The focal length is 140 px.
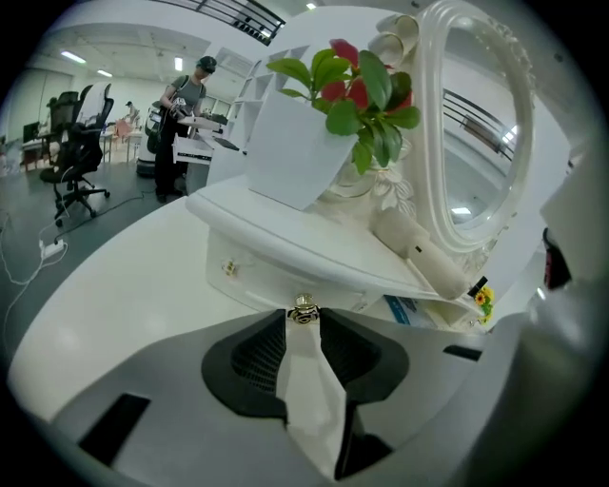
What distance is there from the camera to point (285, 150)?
82 millimetres

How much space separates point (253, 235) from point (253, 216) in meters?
0.01

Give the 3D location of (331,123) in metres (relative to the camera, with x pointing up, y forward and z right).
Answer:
(0.068, 0.067, 0.015)

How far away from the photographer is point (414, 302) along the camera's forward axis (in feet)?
0.89

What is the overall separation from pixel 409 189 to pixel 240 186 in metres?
0.22

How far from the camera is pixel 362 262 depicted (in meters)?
0.10

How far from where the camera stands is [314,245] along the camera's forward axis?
8.4 cm

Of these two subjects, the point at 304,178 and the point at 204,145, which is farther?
the point at 204,145

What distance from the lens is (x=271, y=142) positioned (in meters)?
0.08

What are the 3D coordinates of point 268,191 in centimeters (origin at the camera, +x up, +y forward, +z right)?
(3.8, 10.2, -2.7)

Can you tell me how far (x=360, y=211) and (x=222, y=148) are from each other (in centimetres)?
118.8

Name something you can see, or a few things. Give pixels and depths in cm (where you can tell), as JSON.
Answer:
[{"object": "small metal drawer knob", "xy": [303, 309]}, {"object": "white hair dryer", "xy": [420, 251], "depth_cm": 12.2}, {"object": "pink flowers", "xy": [357, 91]}]

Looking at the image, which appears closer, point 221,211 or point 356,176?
point 221,211

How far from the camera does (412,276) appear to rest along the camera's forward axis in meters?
0.12

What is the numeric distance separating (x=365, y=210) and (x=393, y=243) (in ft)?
0.21

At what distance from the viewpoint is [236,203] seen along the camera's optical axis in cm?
8.0

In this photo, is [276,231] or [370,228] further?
[370,228]

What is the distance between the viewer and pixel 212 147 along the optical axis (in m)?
0.87
